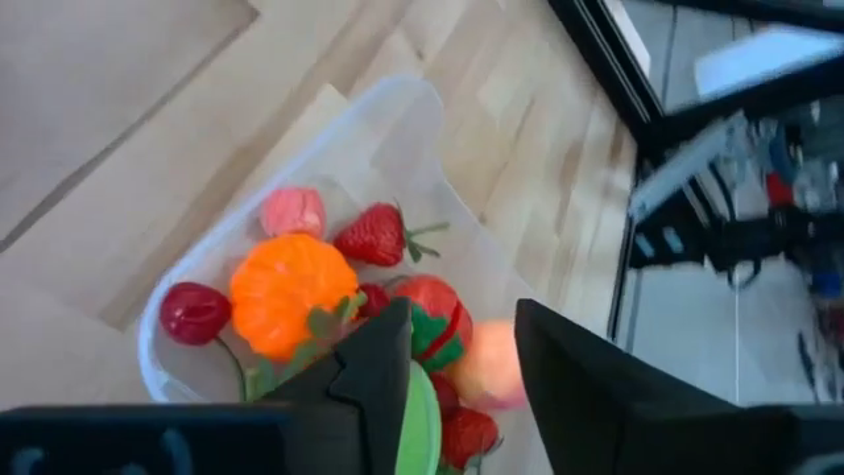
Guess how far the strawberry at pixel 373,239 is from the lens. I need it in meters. About 0.210 meters
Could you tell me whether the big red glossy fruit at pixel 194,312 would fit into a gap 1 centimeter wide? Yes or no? No
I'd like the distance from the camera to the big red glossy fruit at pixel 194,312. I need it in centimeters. About 15.1 centimeters
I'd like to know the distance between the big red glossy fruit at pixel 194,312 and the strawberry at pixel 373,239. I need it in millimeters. About 86 millimeters
